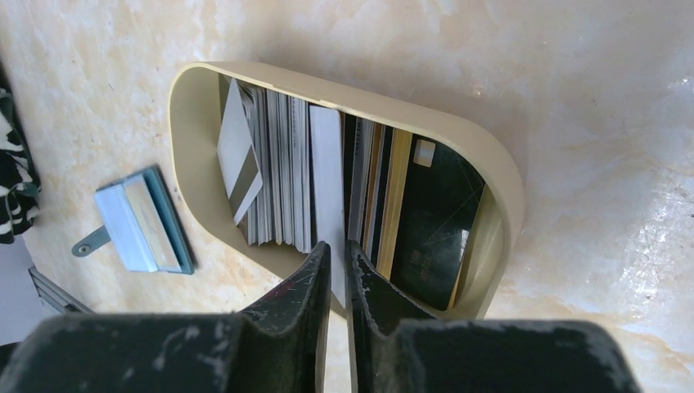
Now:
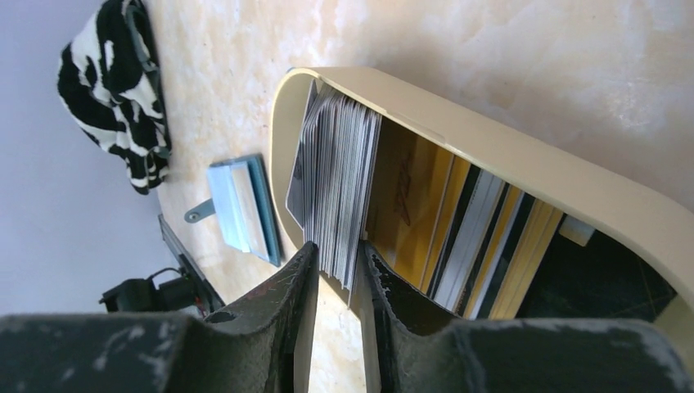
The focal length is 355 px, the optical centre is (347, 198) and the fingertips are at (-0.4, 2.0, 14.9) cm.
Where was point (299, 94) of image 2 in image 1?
[192, 89]
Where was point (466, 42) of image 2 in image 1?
[328, 34]
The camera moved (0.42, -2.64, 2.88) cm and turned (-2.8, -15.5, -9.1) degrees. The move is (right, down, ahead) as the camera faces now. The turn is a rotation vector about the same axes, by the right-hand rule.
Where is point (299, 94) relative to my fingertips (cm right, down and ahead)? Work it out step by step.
Match in image 1: (192, 89)
Lens distortion: small
Without the rotation = (192, 89) rotated by (2.8, 15.5, 9.1) degrees = (314, 63)
Shift in y = 63 - 94 = -31 px
Pixels from centre = 63 - 198 = -135 px
Depth = (focal length × move down - pixels from centre × move ahead) / shift = (355 × (-2.64) - (-135) × 2.88) / (-31) = (-937.2 - (-388.8)) / (-31) = -548.4 / (-31) = 17.7 cm
Right of the camera = (x - centre x) × depth / focal length = (299 - 347) × 17.7 / 355 = -2.4 cm
Down from the camera = (y - centre y) × depth / focal length = (94 - 198) × 17.7 / 355 = -5.2 cm
Offset = (right, down, depth) - fingertips = (-2.4, -5.2, 17.7) - (-0.4, 2.0, 14.9) = (-2.0, -7.2, 2.8) cm
Is that point where the fingertips would close? no
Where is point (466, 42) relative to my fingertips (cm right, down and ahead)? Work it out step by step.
Match in image 1: (328, 34)
Lens distortion: small
Without the rotation = (328, 34) rotated by (2.8, 15.5, 9.1) degrees = (455, 13)
Shift in y = 13 - 42 = -29 px
Pixels from centre = 13 - 198 = -185 px
Depth = (focal length × move down - pixels from centre × move ahead) / shift = (355 × (-2.64) - (-185) × 2.88) / (-29) = (-937.2 - (-532.8)) / (-29) = -404.4 / (-29) = 13.9 cm
Right of the camera = (x - centre x) × depth / focal length = (466 - 347) × 13.9 / 355 = 4.7 cm
Down from the camera = (y - centre y) × depth / focal length = (42 - 198) × 13.9 / 355 = -6.1 cm
Offset = (right, down, depth) - fingertips = (4.7, -6.1, 13.9) - (-0.4, 2.0, 14.9) = (5.1, -8.1, -1.0) cm
Is that point where the fingertips would close? no
